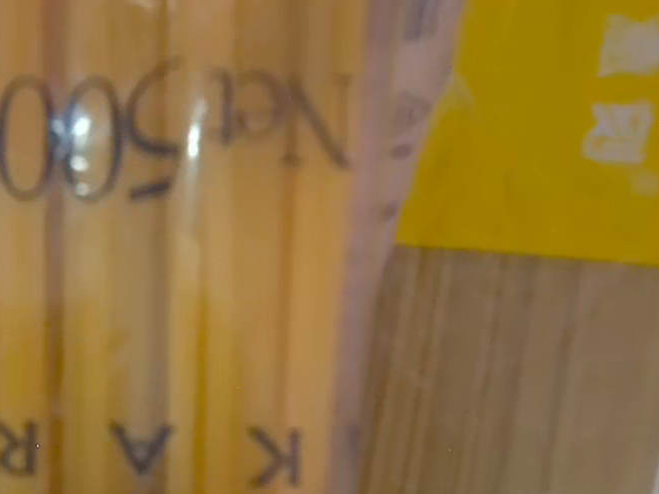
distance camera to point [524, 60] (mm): 145
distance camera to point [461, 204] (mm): 144
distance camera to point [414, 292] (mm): 144
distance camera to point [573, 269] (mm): 144
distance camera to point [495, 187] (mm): 144
